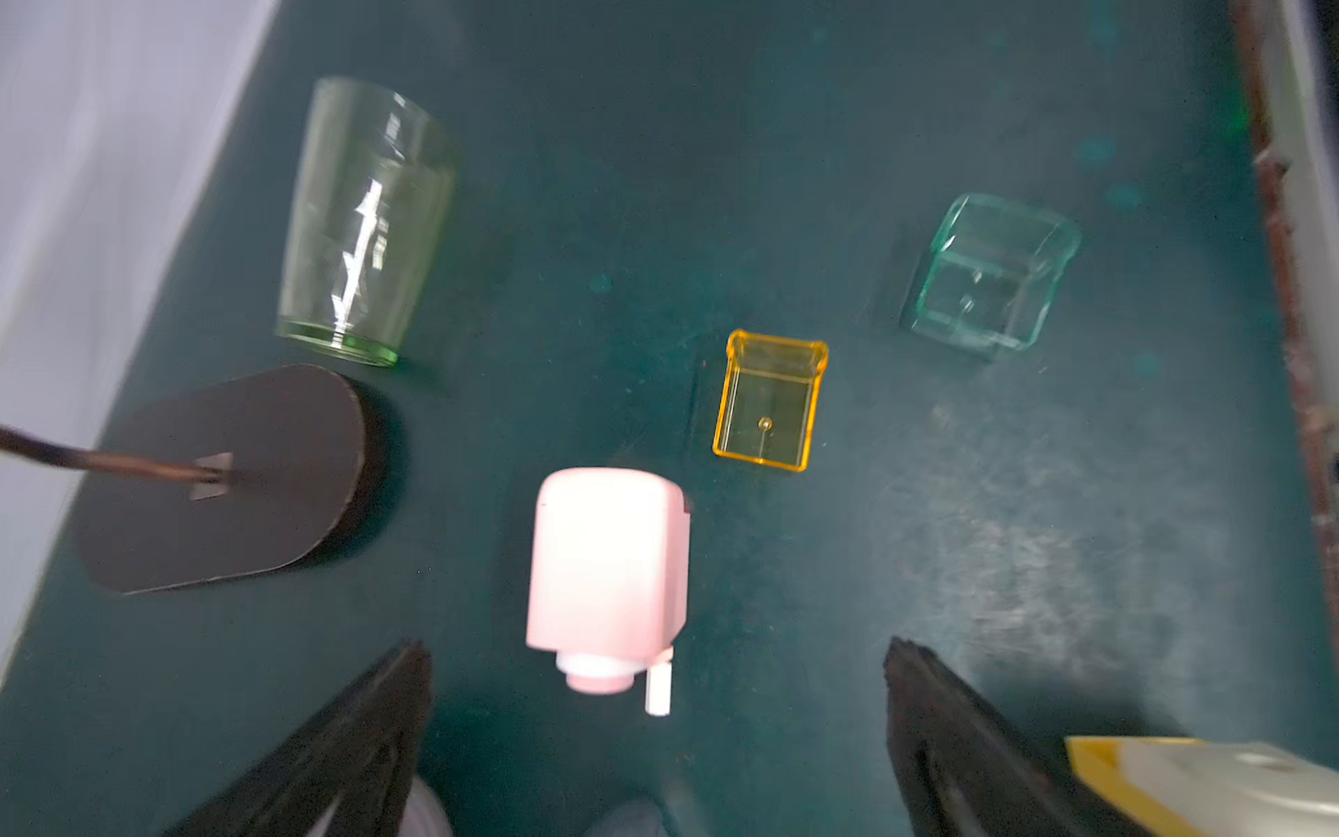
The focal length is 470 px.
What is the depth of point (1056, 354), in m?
0.232
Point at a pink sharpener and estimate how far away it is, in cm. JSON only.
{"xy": [611, 515], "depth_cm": 17.8}
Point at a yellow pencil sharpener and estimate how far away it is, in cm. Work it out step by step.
Pixel: (774, 376)
Edge pixels: (761, 463), (779, 338)
Size in the image = √((779 - 761)² + (463 - 338)²) = 126 px
True size ≈ 6.4 cm
Depth = focal length · true size / size in the image = 470 · 6.4 / 126 = 23.9 cm
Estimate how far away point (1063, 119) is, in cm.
25.8
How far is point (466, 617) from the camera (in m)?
0.261
